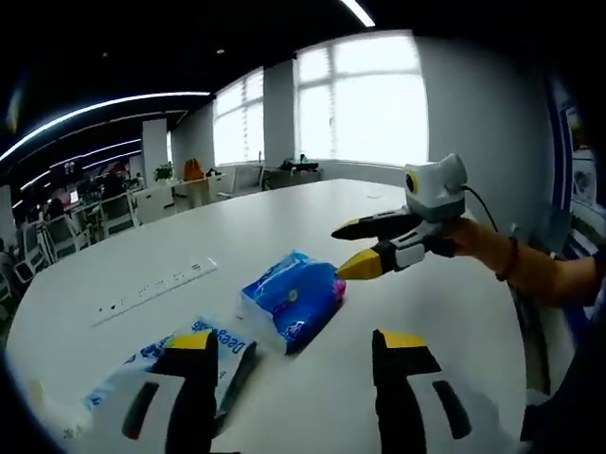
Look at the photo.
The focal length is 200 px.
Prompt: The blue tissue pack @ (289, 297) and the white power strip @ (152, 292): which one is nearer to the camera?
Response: the blue tissue pack

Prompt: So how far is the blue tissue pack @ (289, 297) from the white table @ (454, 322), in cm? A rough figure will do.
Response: 24 centimetres

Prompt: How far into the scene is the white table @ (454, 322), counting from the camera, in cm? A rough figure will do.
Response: 21 centimetres

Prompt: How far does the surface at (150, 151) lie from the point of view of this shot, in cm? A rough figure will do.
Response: 343 centimetres

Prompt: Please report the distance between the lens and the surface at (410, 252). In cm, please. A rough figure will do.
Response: 17 centimetres

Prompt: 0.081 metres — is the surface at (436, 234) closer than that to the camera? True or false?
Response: false

